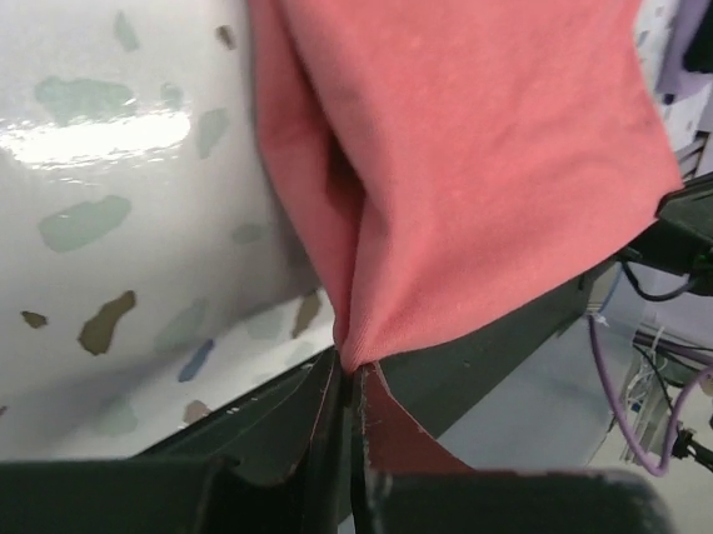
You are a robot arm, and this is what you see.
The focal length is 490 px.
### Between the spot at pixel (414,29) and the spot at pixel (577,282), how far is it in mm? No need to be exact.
314

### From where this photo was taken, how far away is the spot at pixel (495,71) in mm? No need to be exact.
201

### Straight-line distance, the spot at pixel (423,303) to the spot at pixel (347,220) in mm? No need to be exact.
36

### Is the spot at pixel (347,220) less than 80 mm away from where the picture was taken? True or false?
False

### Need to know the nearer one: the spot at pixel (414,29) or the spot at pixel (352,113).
spot at pixel (352,113)

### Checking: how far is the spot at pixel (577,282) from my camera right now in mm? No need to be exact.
413

